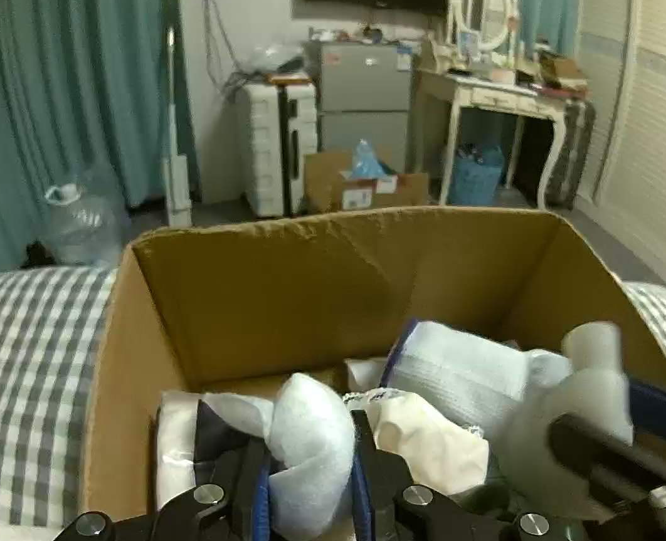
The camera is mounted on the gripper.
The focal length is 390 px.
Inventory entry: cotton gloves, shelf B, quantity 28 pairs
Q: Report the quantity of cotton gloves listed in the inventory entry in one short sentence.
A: The entry lists 28 pairs of cotton gloves.
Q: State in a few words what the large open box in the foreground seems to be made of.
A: Brown corrugated cardboard
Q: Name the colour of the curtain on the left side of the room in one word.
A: Teal
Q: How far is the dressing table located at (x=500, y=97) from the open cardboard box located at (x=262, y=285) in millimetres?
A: approximately 1846 millimetres
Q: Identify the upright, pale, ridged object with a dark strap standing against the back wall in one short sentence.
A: It is a suitcase.
